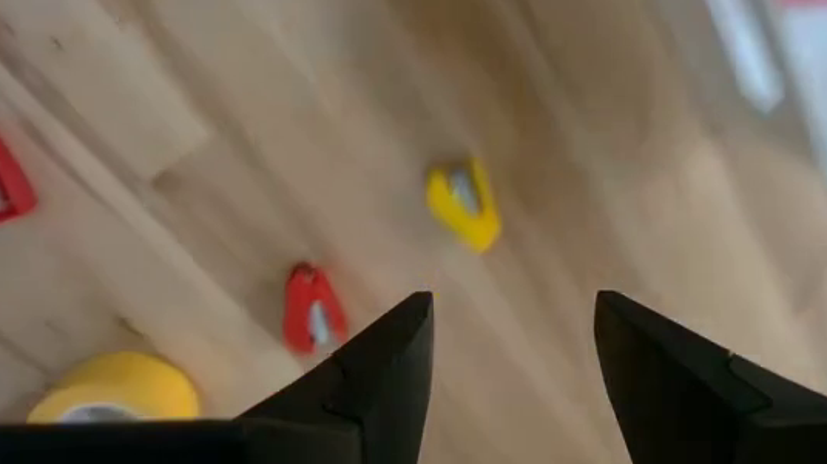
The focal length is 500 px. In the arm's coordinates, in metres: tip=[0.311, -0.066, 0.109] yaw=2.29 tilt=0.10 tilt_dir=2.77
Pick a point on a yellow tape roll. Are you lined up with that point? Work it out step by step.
Yellow tape roll: at (122, 387)
Spot straight below the gripper: (476, 189)
Offset right in the image ≈ -0.157 m
Offset up in the image ≈ -0.083 m
Image right, in the arm's axes = (cos(yaw), sin(yaw)) = (cos(2.29), sin(2.29)) = (-0.659, 0.752)
Image up, in the arm's axes = (-sin(yaw), cos(yaw)) = (-0.752, -0.659)
Move = offset right · image right + offset up · image up = -0.157 · (-0.659, 0.752) + (-0.083) · (-0.752, -0.659) = (0.166, -0.063) m
Goal = tip + move = (0.311, -0.066) + (0.166, -0.063) = (0.477, -0.129) m
Length of the move = √(0.166² + (-0.063)²) = 0.178 m
Lined up (within 0.02 m)? 0.178 ≥ 0.02, so no
